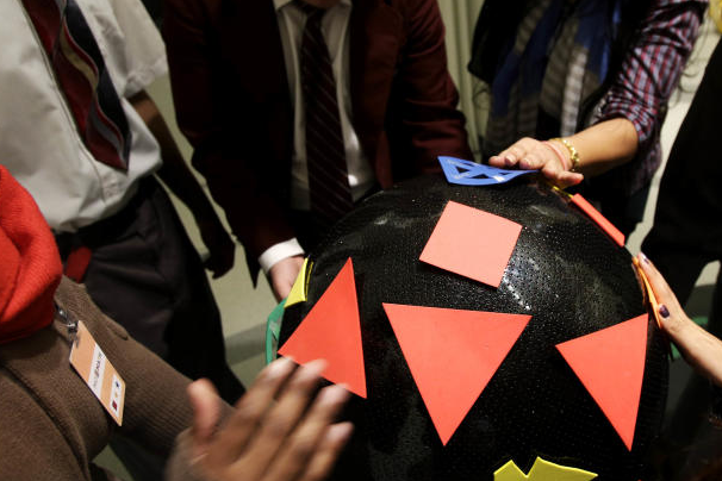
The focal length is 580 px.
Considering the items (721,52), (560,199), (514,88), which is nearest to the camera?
(560,199)

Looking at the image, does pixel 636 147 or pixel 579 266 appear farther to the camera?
pixel 636 147

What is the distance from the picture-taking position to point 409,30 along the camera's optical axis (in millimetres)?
1152

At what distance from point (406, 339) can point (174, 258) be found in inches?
33.8

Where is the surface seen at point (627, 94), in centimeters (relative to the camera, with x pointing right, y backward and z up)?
(55, -113, 30)

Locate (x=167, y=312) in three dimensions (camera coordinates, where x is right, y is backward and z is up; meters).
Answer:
(-0.41, -1.33, -0.15)

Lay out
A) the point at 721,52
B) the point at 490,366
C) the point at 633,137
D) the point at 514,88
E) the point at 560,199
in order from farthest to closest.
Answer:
the point at 514,88 → the point at 633,137 → the point at 721,52 → the point at 560,199 → the point at 490,366

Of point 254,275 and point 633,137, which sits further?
point 254,275

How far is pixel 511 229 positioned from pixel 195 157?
0.81 m

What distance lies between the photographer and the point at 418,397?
1.93 feet

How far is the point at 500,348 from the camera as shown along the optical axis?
1.92 feet

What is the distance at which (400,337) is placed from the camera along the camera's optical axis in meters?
0.61

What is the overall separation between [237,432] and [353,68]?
0.77 meters

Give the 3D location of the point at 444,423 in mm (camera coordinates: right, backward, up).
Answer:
(84, -578, -179)

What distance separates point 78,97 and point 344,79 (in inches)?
19.2

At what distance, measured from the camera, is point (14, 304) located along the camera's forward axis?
25.4 inches

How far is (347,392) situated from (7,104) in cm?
80

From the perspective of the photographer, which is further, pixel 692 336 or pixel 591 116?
pixel 591 116

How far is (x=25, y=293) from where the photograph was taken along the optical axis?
66 centimetres

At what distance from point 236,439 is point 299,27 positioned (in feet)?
2.66

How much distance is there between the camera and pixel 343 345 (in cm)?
64

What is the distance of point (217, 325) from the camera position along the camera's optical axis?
5.16 ft

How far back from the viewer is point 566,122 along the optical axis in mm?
1275
